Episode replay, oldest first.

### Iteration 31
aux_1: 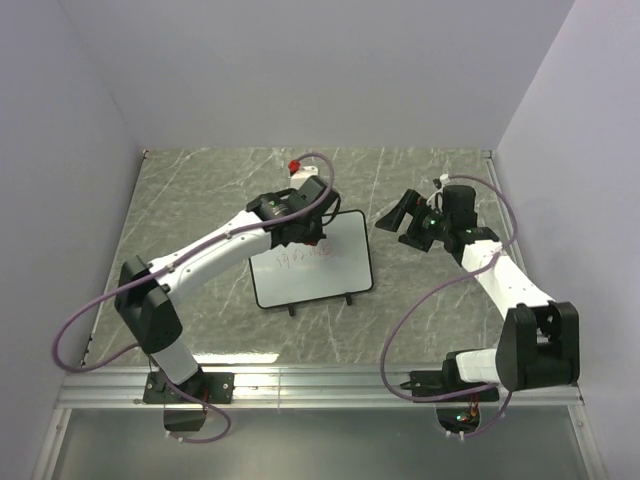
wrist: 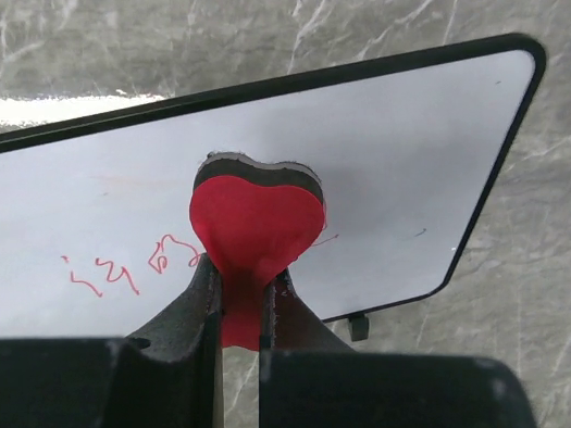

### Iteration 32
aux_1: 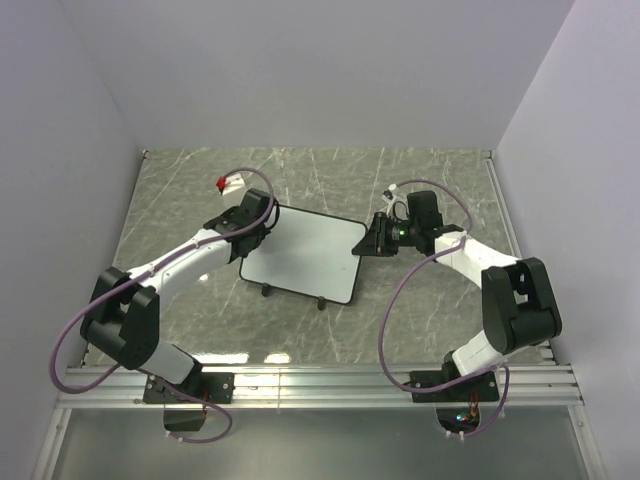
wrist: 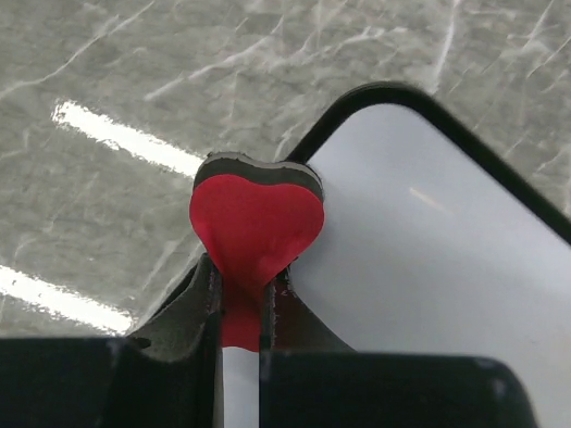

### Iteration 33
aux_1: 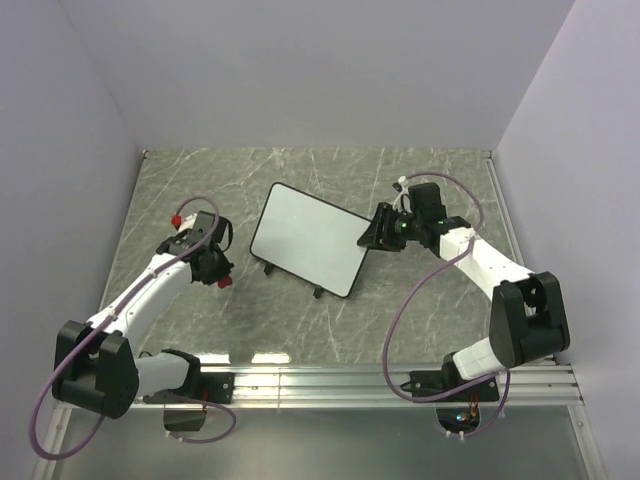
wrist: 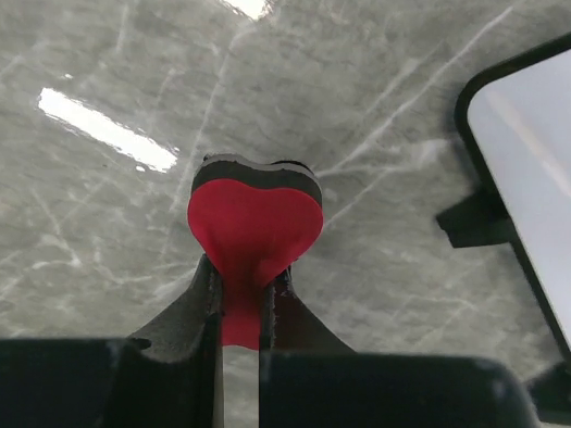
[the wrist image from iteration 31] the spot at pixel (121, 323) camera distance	25.3 cm
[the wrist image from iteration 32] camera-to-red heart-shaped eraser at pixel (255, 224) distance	11.8 cm
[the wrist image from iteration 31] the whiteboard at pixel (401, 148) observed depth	19.8 cm
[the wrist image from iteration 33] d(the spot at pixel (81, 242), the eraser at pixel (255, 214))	14.3 cm
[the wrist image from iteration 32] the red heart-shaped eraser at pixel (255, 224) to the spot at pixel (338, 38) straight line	19.0 cm
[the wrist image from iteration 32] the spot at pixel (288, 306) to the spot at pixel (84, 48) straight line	21.3 cm
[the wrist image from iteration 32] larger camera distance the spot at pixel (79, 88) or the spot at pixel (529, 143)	the spot at pixel (529, 143)
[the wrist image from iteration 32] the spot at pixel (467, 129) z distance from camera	28.2 cm
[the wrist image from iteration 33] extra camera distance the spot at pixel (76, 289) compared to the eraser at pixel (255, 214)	11.2 cm
